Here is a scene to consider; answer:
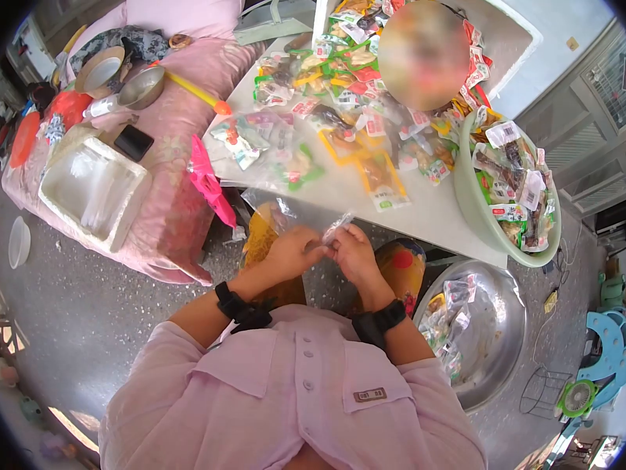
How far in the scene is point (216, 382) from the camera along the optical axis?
0.203 metres

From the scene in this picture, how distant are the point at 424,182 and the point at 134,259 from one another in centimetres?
69.0

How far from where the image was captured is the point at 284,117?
490 millimetres

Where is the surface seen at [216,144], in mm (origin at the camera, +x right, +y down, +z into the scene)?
(-211, -196, 464)

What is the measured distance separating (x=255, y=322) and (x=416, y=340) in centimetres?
26.8

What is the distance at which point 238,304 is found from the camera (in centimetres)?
34.0

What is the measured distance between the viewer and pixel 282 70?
488mm

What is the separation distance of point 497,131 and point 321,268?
2.426ft

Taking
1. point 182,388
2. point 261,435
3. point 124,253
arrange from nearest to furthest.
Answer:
point 261,435
point 182,388
point 124,253

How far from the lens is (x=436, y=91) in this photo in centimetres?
51.0

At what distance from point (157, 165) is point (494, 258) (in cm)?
86.3

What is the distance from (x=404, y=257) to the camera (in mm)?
472

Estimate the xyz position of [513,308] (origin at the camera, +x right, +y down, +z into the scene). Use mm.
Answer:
(913, 336, 769)

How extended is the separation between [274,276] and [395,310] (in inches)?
7.77

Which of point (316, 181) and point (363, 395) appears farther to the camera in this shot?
point (316, 181)

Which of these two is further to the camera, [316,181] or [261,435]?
[316,181]

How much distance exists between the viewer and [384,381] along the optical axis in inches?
9.05

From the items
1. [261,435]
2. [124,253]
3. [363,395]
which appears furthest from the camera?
[124,253]

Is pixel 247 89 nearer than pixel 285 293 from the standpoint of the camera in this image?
No

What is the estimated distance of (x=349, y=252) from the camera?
38.2 centimetres

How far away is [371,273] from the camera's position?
1.216ft

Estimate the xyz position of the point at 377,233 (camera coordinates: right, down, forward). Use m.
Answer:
(0.257, -0.005, 0.930)

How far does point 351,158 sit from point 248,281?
0.315 metres
